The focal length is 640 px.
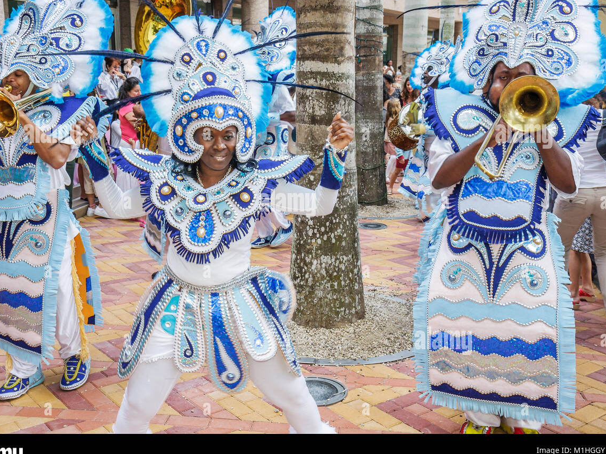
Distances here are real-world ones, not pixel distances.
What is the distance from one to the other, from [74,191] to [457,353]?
823cm

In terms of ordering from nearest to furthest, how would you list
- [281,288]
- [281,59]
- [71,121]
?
1. [281,288]
2. [71,121]
3. [281,59]

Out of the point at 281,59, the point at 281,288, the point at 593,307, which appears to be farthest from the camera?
the point at 281,59

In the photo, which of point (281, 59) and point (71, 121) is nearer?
point (71, 121)

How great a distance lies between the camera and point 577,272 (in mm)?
5908

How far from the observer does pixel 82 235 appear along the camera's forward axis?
4.21 meters

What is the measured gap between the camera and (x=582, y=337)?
204 inches

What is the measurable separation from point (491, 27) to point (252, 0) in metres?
15.0

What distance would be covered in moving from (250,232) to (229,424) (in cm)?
139

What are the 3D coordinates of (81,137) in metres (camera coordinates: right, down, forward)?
(-0.99, -0.40, 2.83)

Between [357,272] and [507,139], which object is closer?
[507,139]

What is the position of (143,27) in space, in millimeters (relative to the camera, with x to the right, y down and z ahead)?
(-1549, -1935, 6150)

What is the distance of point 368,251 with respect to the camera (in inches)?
302

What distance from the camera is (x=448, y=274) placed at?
325 cm

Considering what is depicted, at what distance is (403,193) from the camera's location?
8113mm

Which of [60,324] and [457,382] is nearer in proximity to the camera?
[457,382]

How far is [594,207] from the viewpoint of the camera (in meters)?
5.18

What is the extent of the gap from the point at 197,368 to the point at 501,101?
1761 mm

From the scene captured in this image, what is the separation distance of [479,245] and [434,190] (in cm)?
36

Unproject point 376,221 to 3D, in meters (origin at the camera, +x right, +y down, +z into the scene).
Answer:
(1.06, -0.07, 9.26)

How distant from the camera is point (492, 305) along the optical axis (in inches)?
124

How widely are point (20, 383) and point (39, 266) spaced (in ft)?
2.63

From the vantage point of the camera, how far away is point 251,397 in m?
4.03
